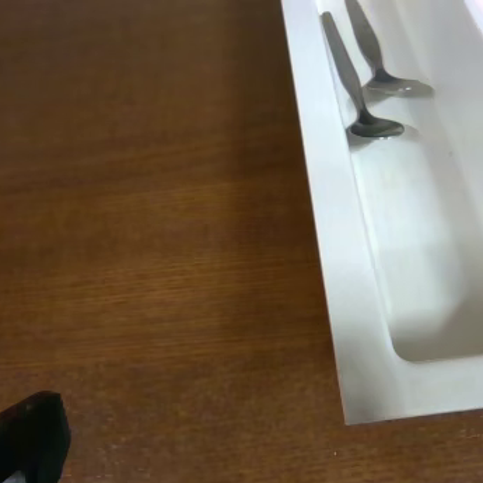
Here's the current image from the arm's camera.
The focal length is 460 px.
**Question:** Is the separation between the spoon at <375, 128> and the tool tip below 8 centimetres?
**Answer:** No

